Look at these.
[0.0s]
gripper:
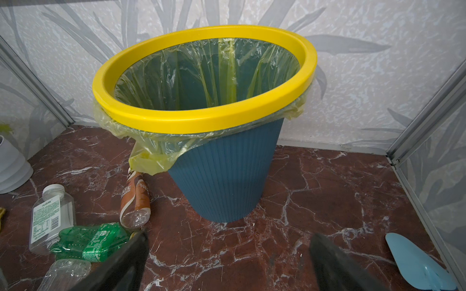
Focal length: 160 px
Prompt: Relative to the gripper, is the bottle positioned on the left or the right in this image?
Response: left

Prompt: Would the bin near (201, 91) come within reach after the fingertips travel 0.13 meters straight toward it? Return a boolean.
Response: False

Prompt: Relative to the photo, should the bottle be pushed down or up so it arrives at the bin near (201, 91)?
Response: up

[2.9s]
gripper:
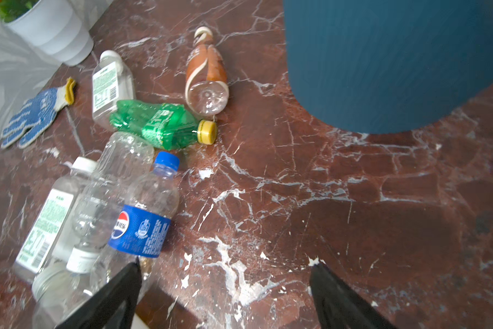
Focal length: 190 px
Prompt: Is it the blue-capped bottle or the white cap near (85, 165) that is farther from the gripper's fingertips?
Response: white cap

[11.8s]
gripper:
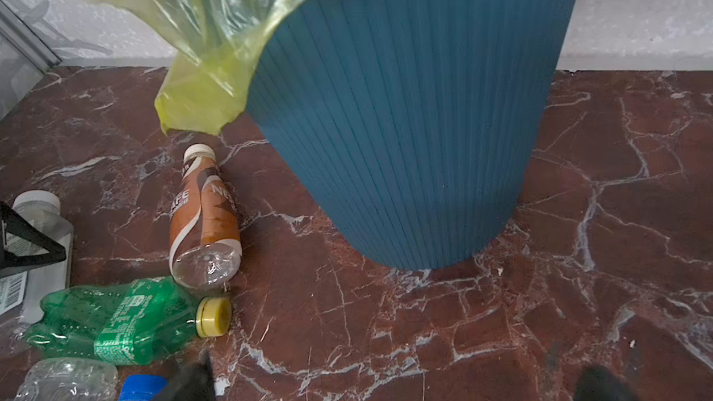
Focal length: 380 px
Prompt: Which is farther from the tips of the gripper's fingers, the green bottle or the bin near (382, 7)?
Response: green bottle

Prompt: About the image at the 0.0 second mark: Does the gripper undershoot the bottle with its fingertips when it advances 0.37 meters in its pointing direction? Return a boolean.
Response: False

